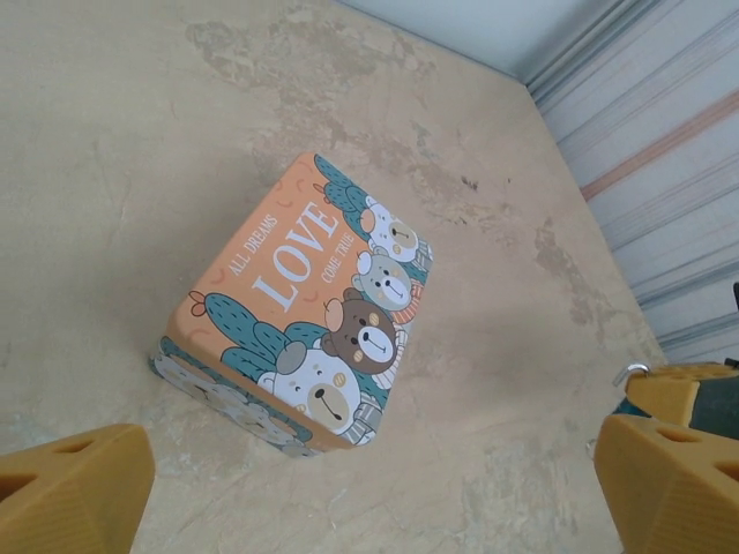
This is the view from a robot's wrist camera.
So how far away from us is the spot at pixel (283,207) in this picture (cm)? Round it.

It's roughly 29 cm from the lens.

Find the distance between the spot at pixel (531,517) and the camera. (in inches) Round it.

Somewhere near 15 in.

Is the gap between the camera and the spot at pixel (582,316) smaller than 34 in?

Yes.

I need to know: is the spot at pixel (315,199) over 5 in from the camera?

Yes.

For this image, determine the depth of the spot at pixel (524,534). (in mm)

Somewhere near 378 mm.

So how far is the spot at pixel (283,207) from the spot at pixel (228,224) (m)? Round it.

About 0.08 m apart.

